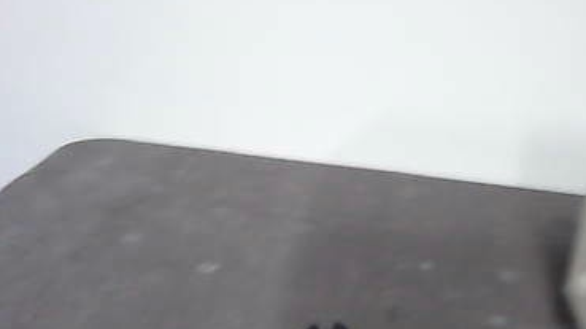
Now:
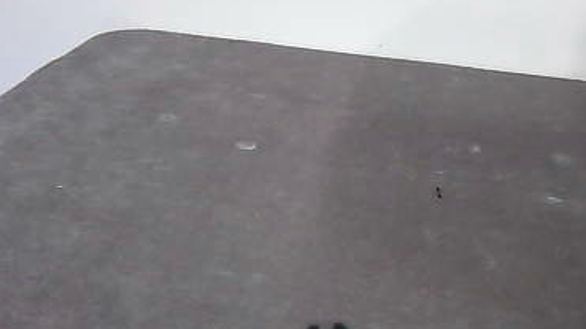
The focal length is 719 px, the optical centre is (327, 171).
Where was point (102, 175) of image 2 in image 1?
[67, 305]
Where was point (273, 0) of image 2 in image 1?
[235, 114]
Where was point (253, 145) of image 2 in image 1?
[214, 267]
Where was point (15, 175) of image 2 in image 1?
out of view
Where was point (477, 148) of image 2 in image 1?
[427, 266]
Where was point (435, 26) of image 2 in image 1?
[389, 138]
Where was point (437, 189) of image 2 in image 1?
[390, 312]
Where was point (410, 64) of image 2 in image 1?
[365, 173]
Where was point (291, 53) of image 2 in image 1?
[252, 162]
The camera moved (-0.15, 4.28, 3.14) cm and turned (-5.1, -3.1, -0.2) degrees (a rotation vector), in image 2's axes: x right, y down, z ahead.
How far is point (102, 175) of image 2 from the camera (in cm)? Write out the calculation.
Same point in image 1: (67, 305)
Lens distortion: small
Without the rotation = (67, 305) rotated by (5.1, 3.1, 0.2) degrees = (113, 237)
Shift in y = 237 - 175 = 62 px
Pixels from centre = 237 - 171 = 66 px
Depth = (focal length * move down - pixels from centre * move ahead) / shift = (719 * 4.28 - 66 * 3.14) / 62 = (3077.32 - 207.24) / 62 = 2870.08 / 62 = 46.3 cm
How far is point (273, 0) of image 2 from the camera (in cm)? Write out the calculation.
Same point in image 1: (235, 114)
Lens distortion: small
Without the rotation = (235, 114) rotated by (5.1, 3.1, 0.2) degrees = (274, 49)
Shift in y = 49 - 0 = 49 px
Pixels from centre = 49 - 171 = -122 px
Depth = (focal length * move down - pixels from centre * move ahead) / shift = (719 * 4.28 - (-122) * 3.14) / 49 = (3077.32 - (-383.08)) / 49 = 3460.4 / 49 = 70.6 cm
